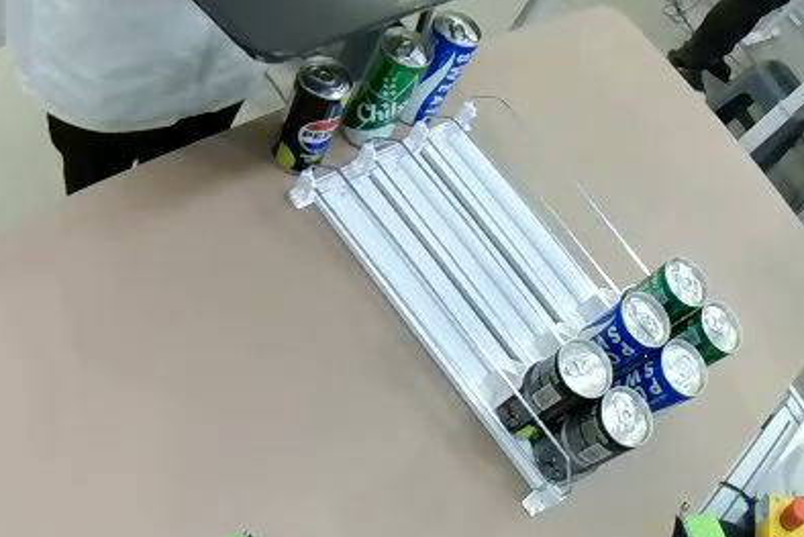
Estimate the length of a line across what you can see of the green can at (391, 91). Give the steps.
True size ~ 4.8 cm
Edge pixels: (364, 78), (408, 100)
Size in the image = sqrt((408 - 364)**2 + (100 - 78)**2) = 49 px
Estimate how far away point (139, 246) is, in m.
0.62
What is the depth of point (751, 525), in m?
0.94
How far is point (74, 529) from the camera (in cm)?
50.6
